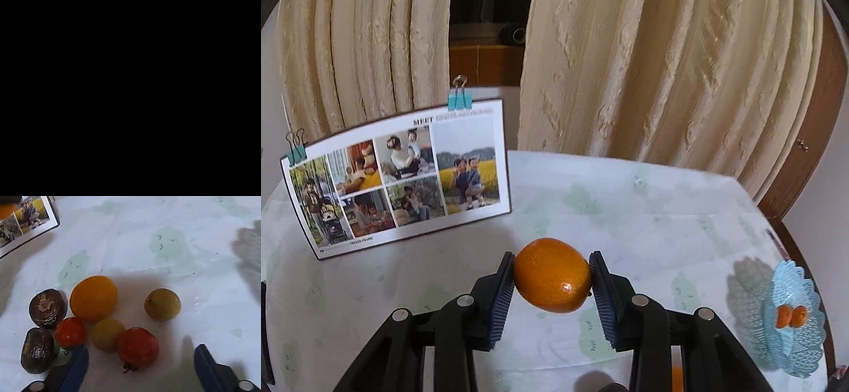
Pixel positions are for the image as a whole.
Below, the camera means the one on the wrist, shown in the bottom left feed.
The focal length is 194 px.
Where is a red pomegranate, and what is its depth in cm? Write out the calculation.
Location: (138, 346)
Edges: (117, 339), (158, 354)
Size in the image = √((158 - 117)² + (354 - 339)²) = 44 px
True size ≈ 3.0 cm
Distance from the camera = focal length · true size / size in the image = 194 · 3.0 / 44 = 13.2 cm
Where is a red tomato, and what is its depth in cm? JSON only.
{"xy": [70, 332], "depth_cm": 14.5}
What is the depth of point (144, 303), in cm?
17.2
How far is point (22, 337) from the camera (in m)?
0.177
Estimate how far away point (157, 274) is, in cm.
19.4
